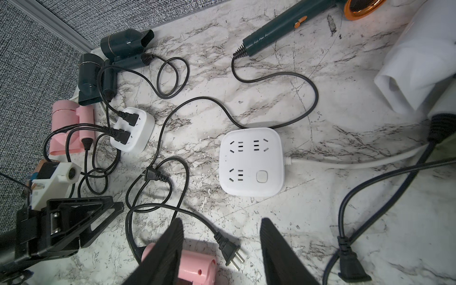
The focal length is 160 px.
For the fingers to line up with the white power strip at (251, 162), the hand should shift four centimetres to the right.
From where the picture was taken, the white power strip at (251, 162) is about twenty-four centimetres away.
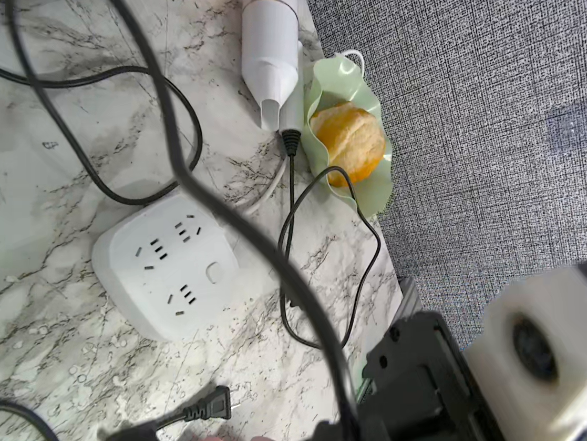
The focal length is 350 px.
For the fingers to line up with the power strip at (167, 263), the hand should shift fourteen centimetres to the left.
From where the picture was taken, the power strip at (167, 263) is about twenty-eight centimetres away.
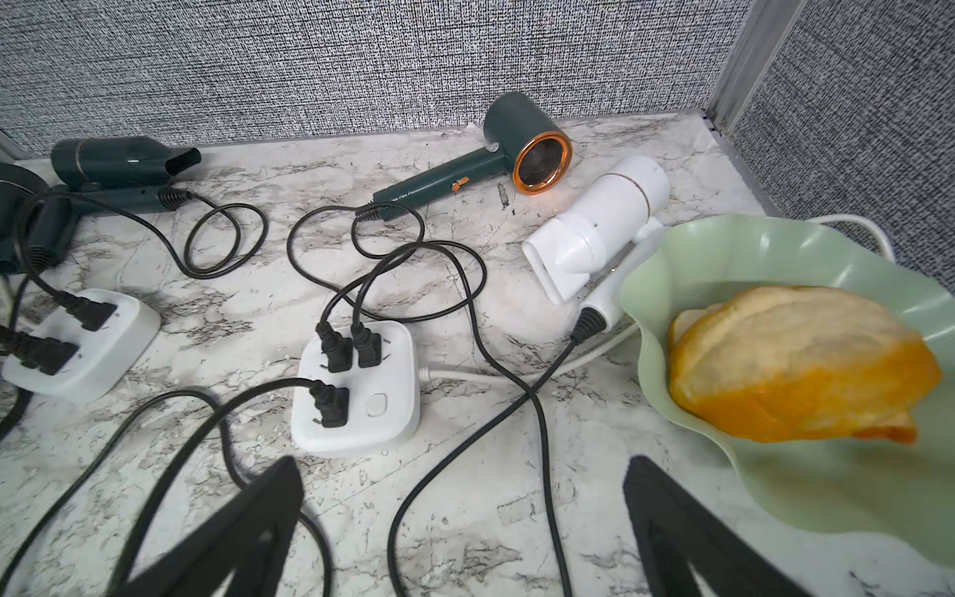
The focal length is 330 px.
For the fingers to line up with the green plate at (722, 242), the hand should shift twenty-three centimetres to the right.
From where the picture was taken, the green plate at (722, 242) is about thirty centimetres away.
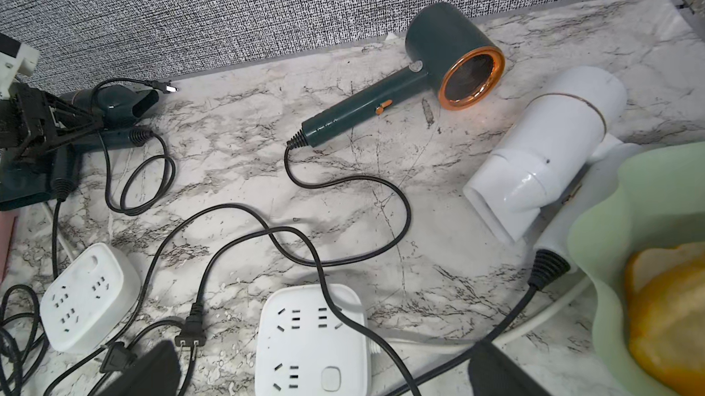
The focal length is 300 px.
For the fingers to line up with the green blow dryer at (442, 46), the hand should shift thirteen centimetres to the right.
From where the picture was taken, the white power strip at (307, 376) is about twenty-five centimetres away.
